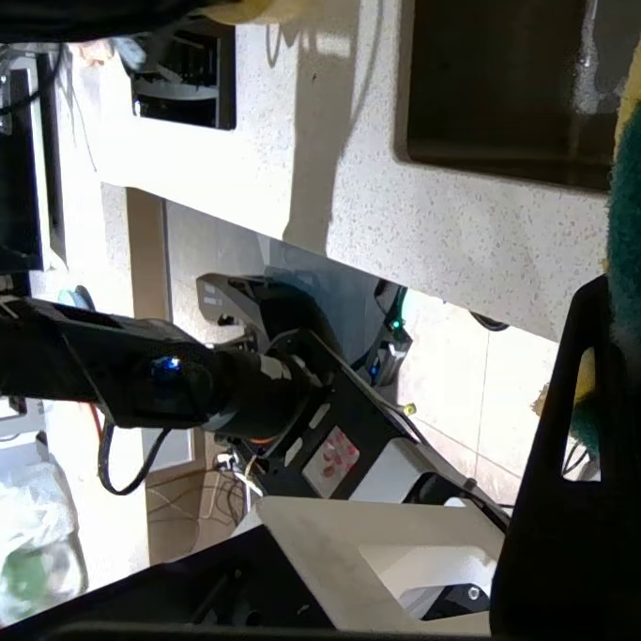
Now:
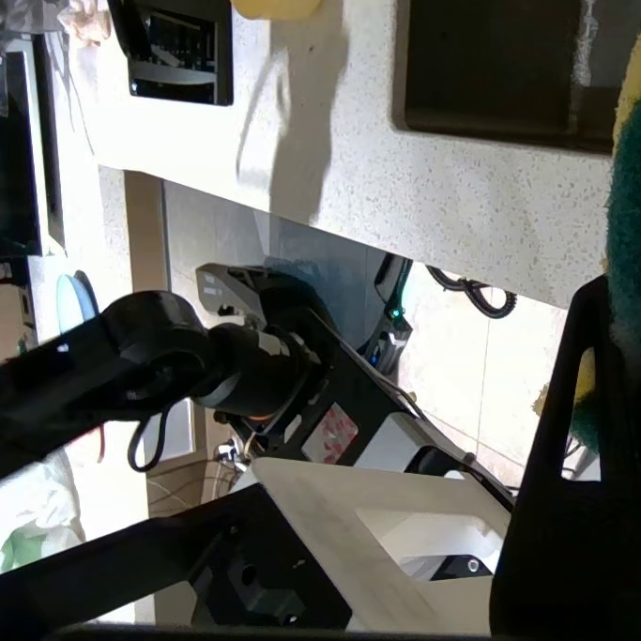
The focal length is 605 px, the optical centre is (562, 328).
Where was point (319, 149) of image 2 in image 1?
[322, 177]
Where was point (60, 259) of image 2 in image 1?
[61, 274]
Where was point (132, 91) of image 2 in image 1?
[136, 112]
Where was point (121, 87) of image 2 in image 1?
[124, 108]
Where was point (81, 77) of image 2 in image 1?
[84, 95]
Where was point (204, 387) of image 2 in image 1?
[204, 411]
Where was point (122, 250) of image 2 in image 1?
[123, 265]
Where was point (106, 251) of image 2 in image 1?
[107, 266]
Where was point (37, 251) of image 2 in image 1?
[38, 265]
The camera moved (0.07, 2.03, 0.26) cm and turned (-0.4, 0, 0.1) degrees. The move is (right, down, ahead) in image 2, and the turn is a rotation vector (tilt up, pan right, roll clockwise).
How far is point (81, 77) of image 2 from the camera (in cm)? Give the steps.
Match in image 1: (84, 95)
Lens distortion: small
Corrected for the turn = (84, 95) rotated by (0.4, 0, -0.1) degrees = (82, 91)
Disparity in y = 91 − 77 = 14 px
Pixels from centre = 91 − 328 = -237 px
Depth = (focal length × move down − pixels from centre × move ahead) / disparity = (605 × 2.03 − (-237) × 0.26) / 14 = (1228.15 − (-61.62)) / 14 = 1289.77 / 14 = 92.1 cm
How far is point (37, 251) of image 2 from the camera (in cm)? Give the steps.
Match in image 1: (38, 265)
Lens distortion: small
Corrected for the turn = (38, 265) rotated by (0.4, 0, -0.1) degrees = (37, 262)
Disparity in y = 262 − 251 = 11 px
Pixels from centre = 262 − 328 = -66 px
Depth = (focal length × move down − pixels from centre × move ahead) / disparity = (605 × 2.03 − (-66) × 0.26) / 11 = (1228.15 − (-17.16)) / 11 = 1245.31 / 11 = 113.2 cm
